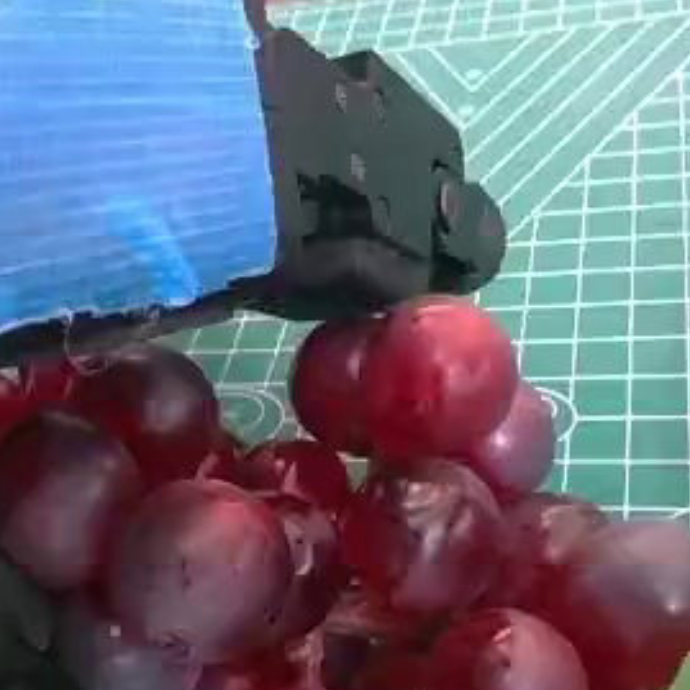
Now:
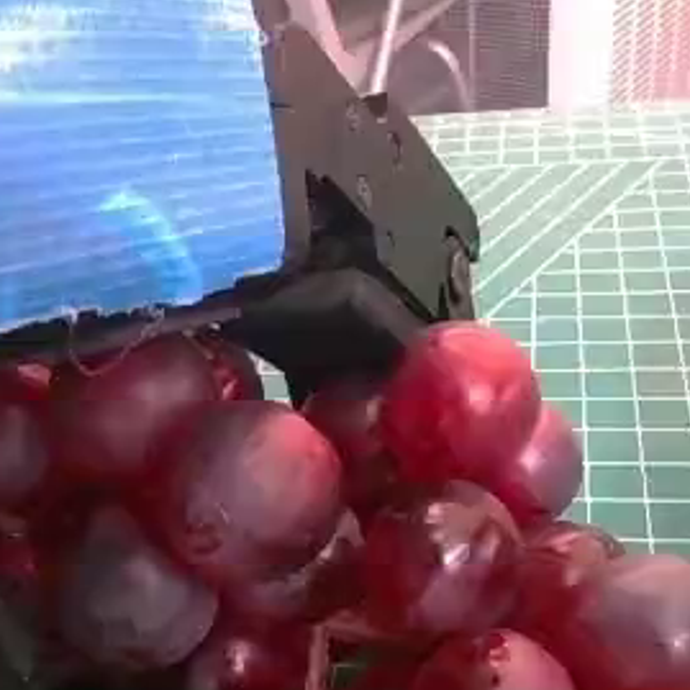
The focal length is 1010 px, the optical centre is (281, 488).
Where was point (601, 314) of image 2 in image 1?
[657, 202]
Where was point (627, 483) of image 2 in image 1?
[671, 398]
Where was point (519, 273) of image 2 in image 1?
[571, 158]
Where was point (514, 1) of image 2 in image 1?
out of view
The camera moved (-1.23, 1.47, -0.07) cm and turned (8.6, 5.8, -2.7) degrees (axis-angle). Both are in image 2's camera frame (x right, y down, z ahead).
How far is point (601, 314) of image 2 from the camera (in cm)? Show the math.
In image 1: (657, 202)
Lens distortion: small
With the camera's turn undone = (657, 202) rotated by (-8.6, -5.8, 2.7) degrees = (544, 381)
Shift in y = 381 − 314 = 67 px
Pixels from centre = 381 − 488 = -107 px
Depth = (focal length × move down − pixels from centre × move ahead) / shift = (1010 × 1.47 − (-107) × (-0.07)) / 67 = (1484.7 − 7.49) / 67 = 1477.21 / 67 = 22.0 cm
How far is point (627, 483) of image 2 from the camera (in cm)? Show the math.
In image 1: (671, 398)
Lens distortion: small
With the camera's turn undone = (671, 398) rotated by (-8.6, -5.8, 2.7) degrees = (557, 566)
Shift in y = 566 − 483 = 83 px
Pixels from centre = 566 − 488 = 78 px
Depth = (focal length × move down − pixels from centre × move ahead) / shift = (1010 × 1.47 − 78 × (-0.07)) / 83 = (1484.7 − (-5.46)) / 83 = 1490.16 / 83 = 18.0 cm
